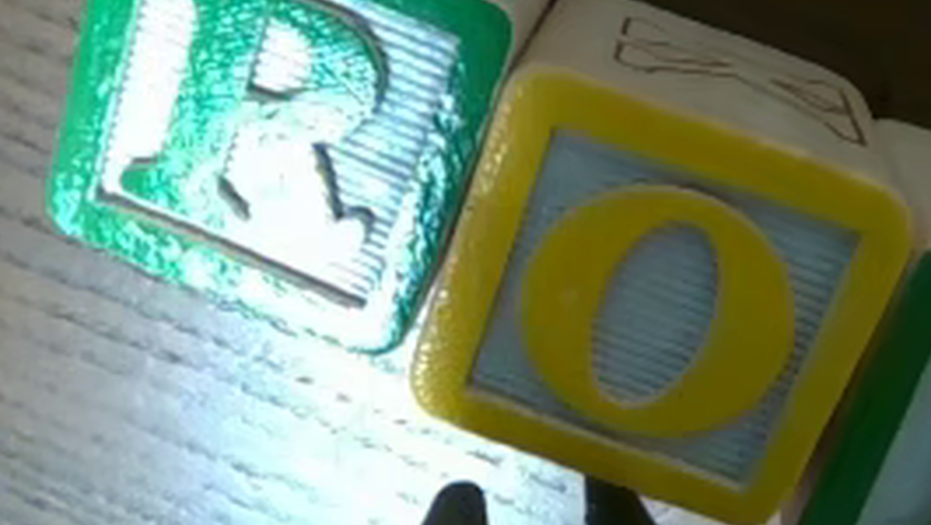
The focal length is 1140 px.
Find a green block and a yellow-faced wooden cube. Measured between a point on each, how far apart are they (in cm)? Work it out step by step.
Green block: at (316, 1), depth ≈ 7.9 cm
Yellow-faced wooden cube: at (680, 246), depth ≈ 8.0 cm
Gap across the image ≈ 3.0 cm
Depth gap = 8.0 - 7.9 = 0.1 cm
Distance = sqrt(gap across the image^2 + depth gap^2) = sqrt(3.0^2 + 0.1^2) = 3.0 cm
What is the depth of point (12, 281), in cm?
12.7
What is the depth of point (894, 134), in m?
0.100
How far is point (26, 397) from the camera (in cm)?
13.2
